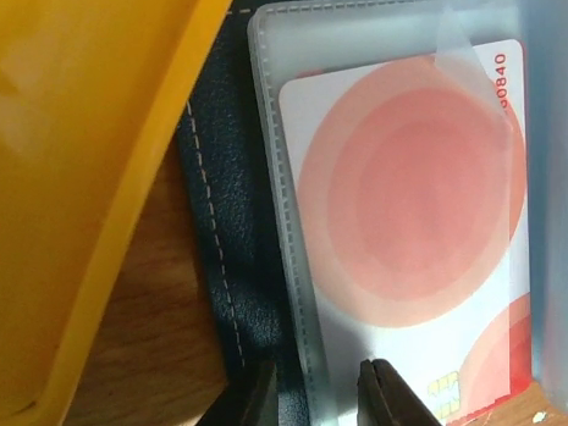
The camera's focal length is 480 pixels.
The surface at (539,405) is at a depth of 0.13 metres.
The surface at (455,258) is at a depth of 0.10 metres.
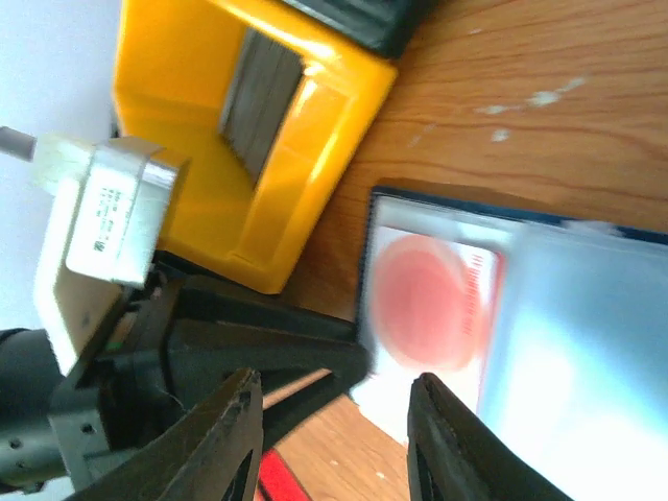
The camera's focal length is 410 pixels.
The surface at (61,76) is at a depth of 0.54 metres.
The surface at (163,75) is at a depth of 0.26 metres.
